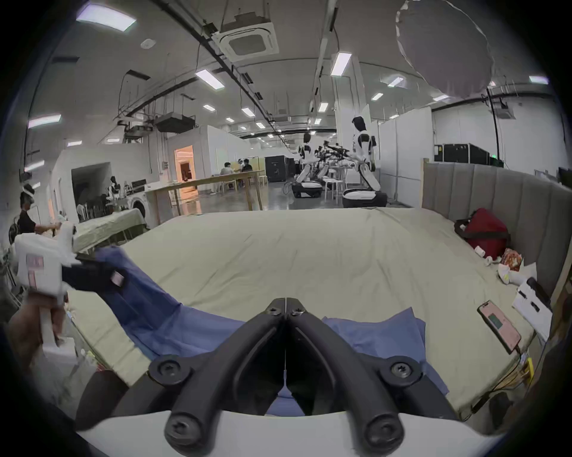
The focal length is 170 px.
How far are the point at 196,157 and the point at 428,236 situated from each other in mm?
7846

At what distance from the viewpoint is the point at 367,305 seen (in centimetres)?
30.9

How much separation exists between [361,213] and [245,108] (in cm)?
725.8

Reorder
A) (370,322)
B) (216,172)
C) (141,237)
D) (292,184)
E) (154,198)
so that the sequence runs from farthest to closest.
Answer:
(216,172)
(292,184)
(154,198)
(141,237)
(370,322)

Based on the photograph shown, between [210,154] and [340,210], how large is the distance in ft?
22.69

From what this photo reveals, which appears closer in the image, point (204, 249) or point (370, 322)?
point (370, 322)

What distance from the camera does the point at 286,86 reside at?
589.6cm

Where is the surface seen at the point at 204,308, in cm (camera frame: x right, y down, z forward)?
(-18.5, 18.1, 33.0)

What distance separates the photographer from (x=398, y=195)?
285.9 cm

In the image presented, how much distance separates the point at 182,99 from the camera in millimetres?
5375

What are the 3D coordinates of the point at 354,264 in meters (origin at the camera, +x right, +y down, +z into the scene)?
(0.199, 0.106, 0.463)

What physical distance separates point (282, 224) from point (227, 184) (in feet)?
21.20

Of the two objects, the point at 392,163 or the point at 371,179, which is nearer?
the point at 371,179

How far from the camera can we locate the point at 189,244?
2.300 feet

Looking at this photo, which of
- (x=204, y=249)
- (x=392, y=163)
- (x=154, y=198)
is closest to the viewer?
(x=204, y=249)

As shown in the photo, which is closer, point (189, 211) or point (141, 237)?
point (141, 237)

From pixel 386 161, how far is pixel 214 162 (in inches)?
253.15

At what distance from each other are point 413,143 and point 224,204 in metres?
4.66

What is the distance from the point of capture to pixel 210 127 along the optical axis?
5.89m

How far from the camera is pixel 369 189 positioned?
246.2 centimetres

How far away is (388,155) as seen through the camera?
9.779 ft

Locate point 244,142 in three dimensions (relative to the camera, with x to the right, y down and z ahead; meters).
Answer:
(-2.022, -4.221, 7.440)

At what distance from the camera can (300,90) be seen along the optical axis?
609.5cm
